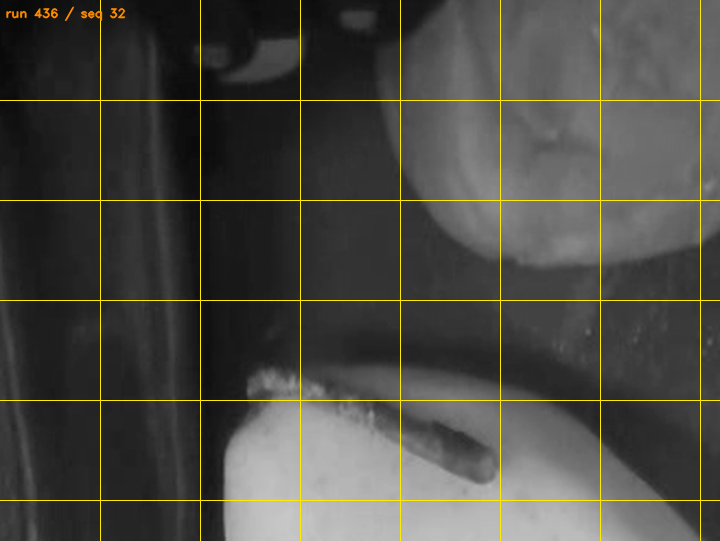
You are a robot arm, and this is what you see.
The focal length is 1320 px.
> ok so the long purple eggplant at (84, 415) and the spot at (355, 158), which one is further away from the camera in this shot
the spot at (355, 158)
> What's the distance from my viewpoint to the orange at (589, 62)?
about 175 millimetres
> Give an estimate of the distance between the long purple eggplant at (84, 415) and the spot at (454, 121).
about 65 millimetres
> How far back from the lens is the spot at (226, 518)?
about 207 millimetres
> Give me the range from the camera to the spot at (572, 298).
about 232 millimetres
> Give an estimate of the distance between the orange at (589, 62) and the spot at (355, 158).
about 62 millimetres
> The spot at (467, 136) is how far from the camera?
about 177 millimetres
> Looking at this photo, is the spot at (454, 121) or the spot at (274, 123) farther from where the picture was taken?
the spot at (274, 123)
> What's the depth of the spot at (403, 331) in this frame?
about 234 millimetres
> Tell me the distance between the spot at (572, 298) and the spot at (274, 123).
about 60 millimetres
